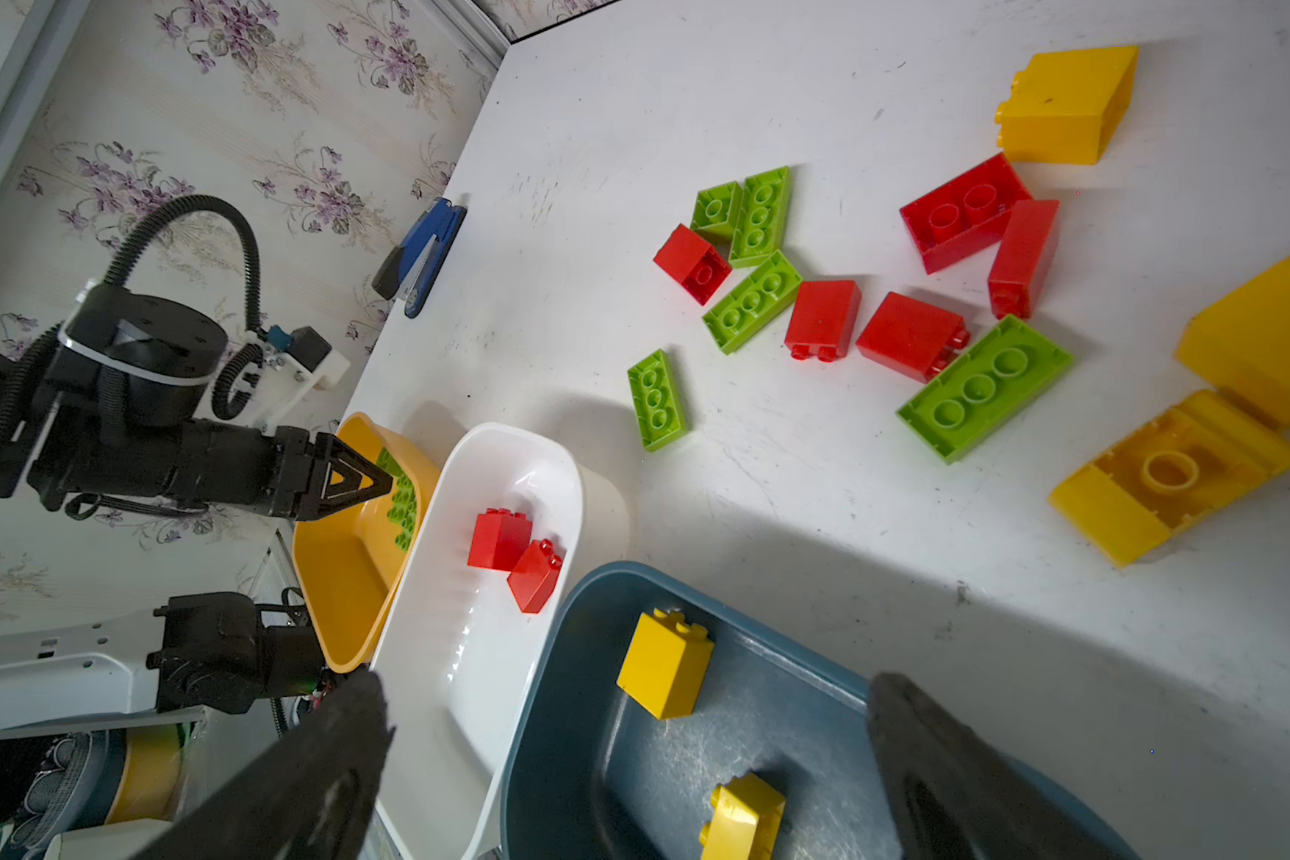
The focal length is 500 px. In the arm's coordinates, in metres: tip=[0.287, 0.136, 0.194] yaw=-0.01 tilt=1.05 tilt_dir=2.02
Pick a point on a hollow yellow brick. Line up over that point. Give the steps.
Hollow yellow brick: pixel (1177, 475)
Going straight down, the gripper lands at: (822, 674)
Error right in the image ≈ 0.120 m
Error up in the image ≈ 0.059 m
Image right, in the arm's axes = (cos(yaw), sin(yaw)) = (cos(-0.01), sin(-0.01)) = (1.000, -0.010)
Image up, in the arm's axes = (-sin(yaw), cos(yaw)) = (0.010, 1.000)
Move = error right × image right + error up × image up = 0.120 × (1.000, -0.010) + 0.059 × (0.010, 1.000) = (0.121, 0.058) m
Goal = tip + move = (0.287, 0.136) + (0.121, 0.058) = (0.408, 0.194) m
Distance to move = √(0.121² + 0.058²) = 0.134 m
Lined up already (within 0.02 m)? 0.134 ≥ 0.02, so no
